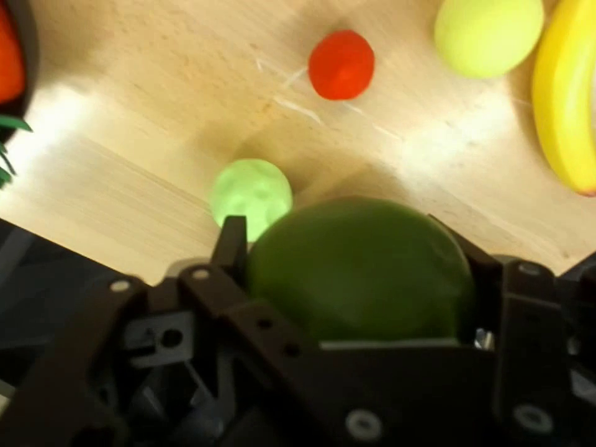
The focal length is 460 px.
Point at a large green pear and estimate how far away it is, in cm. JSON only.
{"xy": [362, 274], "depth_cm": 11.6}
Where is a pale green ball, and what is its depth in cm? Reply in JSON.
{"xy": [251, 194], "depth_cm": 33.4}
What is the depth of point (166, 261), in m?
0.441
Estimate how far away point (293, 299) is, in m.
0.117
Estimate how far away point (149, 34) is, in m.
0.317
